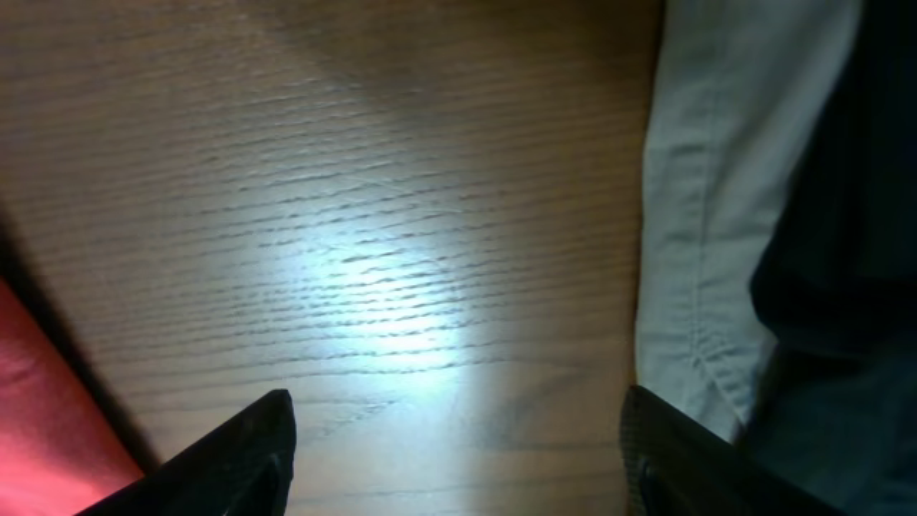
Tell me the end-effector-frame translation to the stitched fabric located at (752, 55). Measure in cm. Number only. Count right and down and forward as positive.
[9.3, -6.8, 8.6]

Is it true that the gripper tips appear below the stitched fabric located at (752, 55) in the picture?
yes

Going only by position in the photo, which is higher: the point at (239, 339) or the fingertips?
the point at (239, 339)

